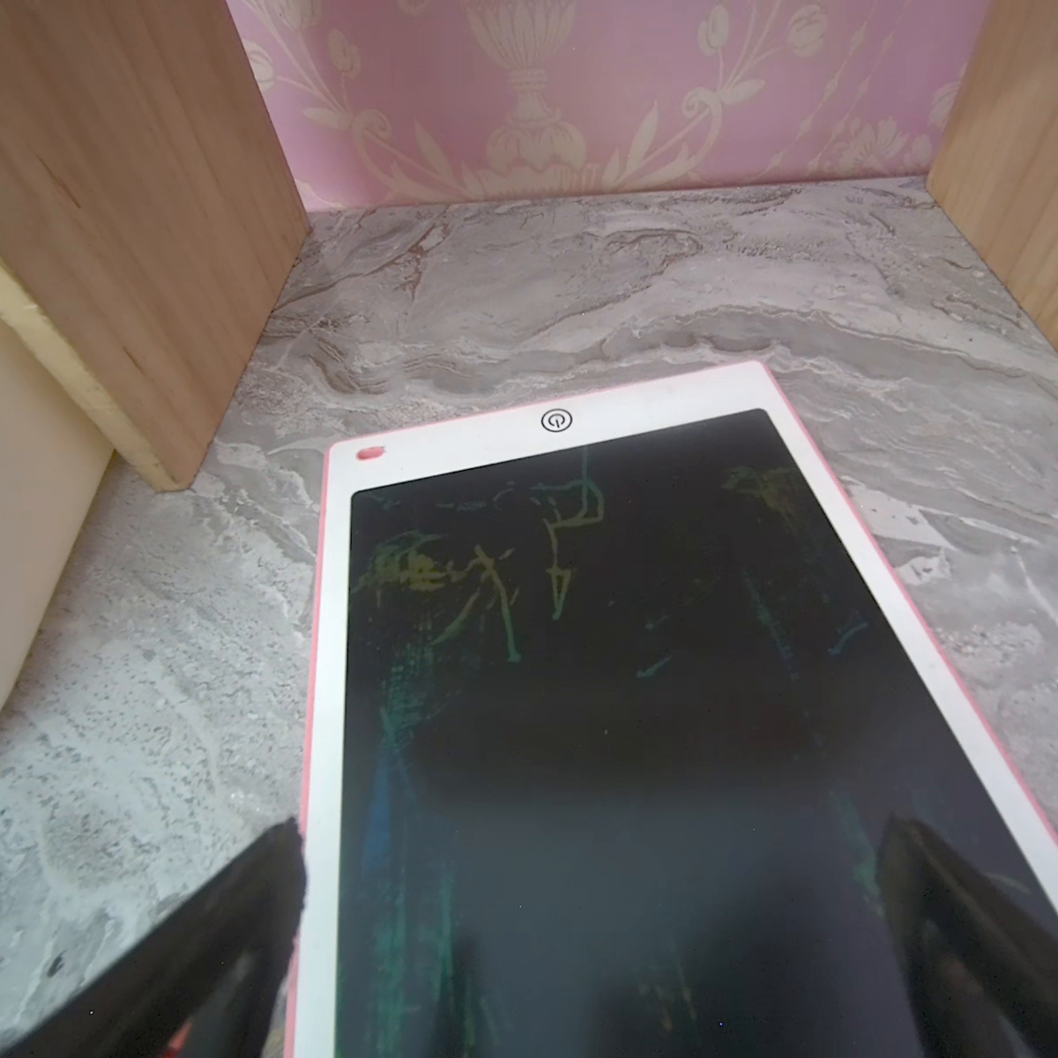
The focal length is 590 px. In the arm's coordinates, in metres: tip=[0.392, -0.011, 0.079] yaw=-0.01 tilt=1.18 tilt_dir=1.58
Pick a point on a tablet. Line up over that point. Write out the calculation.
Tablet: pixel (643, 699)
Going straight down, the gripper lands at: (601, 929)
Error right in the image ≈ 0.013 m
Error up in the image ≈ 0.054 m
Image right, in the arm's axes = (cos(yaw), sin(yaw)) = (cos(-0.01), sin(-0.01)) = (1.000, -0.010)
Image up, in the arm's axes = (-sin(yaw), cos(yaw)) = (0.010, 1.000)
Move = error right × image right + error up × image up = 0.013 × (1.000, -0.010) + 0.054 × (0.010, 1.000) = (0.014, 0.054) m
Target = tip + move = (0.392, -0.011) + (0.014, 0.054) = (0.406, 0.043) m
Length of the move = √(0.014² + 0.054²) = 0.056 m
Lined up before moving (within 0.02 m)? 0.056 ≥ 0.02, so no
